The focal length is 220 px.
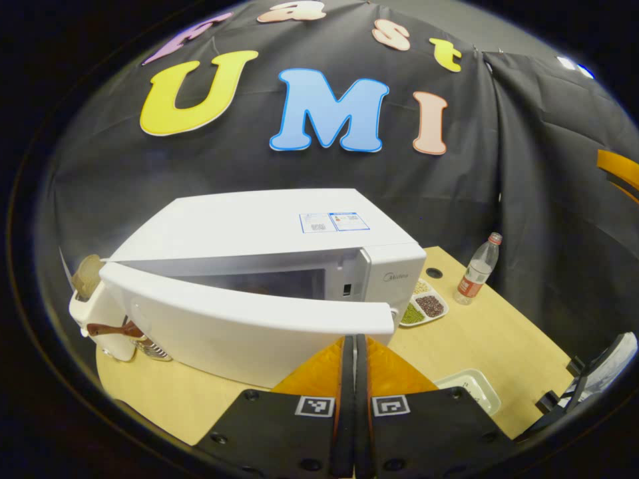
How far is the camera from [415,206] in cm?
70.7

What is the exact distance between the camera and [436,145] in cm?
62.3

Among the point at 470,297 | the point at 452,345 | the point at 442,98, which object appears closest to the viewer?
the point at 452,345

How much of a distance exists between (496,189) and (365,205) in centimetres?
77.4

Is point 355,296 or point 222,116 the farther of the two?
point 222,116

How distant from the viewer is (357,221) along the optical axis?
29.7 cm

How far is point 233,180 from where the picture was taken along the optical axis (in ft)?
1.781

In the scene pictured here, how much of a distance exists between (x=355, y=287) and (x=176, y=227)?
292 millimetres

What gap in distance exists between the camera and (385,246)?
23.7 cm

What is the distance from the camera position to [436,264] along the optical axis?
2.072 feet

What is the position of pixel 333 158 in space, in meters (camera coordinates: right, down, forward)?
(0.035, -0.272, 0.584)

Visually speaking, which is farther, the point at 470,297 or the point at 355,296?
the point at 470,297

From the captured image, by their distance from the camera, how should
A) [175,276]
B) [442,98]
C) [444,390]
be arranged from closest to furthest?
[444,390]
[175,276]
[442,98]

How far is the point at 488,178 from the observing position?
66.1 centimetres

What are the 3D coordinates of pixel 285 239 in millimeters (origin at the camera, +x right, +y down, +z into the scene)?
(-41, 0, 251)

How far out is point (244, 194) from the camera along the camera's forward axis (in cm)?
42.1

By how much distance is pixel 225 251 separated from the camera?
0.224m

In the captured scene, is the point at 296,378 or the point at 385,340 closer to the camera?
the point at 296,378

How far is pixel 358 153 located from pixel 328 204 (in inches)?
13.21

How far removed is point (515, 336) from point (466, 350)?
0.175 metres

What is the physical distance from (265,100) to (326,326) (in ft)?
1.975

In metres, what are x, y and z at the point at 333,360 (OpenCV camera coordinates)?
(0.005, 0.077, 0.102)

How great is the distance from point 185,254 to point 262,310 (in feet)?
0.458
